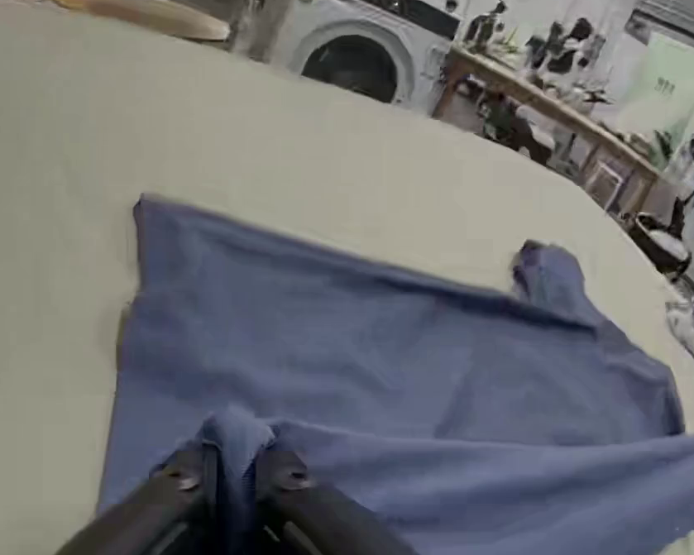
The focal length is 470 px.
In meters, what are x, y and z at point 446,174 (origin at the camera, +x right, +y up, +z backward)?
(0.184, 0.182, -0.836)

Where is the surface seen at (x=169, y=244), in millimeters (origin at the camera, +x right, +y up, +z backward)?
(-133, 25, -338)

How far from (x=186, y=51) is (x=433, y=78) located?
104.7 cm

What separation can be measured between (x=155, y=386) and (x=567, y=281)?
538mm

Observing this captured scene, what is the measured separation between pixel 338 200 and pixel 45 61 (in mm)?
443

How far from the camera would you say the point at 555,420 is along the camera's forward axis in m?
0.415

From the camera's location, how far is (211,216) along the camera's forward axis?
395 millimetres

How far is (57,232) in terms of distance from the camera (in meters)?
0.299

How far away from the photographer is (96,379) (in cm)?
23.8

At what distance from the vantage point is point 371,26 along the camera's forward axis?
4.649 ft

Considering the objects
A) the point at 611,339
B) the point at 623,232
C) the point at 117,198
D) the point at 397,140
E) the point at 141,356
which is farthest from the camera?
the point at 623,232

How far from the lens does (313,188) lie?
1.791 feet

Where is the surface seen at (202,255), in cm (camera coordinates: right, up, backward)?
(-11.0, 1.7, -34.9)

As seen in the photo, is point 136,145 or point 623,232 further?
point 623,232

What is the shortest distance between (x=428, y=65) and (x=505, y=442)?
1487 mm

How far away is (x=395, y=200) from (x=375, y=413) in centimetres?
36.8

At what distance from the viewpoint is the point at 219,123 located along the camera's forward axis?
577mm

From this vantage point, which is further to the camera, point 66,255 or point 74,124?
point 74,124

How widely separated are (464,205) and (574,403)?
38.3 cm

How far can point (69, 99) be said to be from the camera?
45.0cm

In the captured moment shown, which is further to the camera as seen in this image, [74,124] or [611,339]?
[611,339]

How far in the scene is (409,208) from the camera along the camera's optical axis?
63.0 centimetres

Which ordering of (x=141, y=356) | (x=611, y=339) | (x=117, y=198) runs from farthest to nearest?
1. (x=611, y=339)
2. (x=117, y=198)
3. (x=141, y=356)
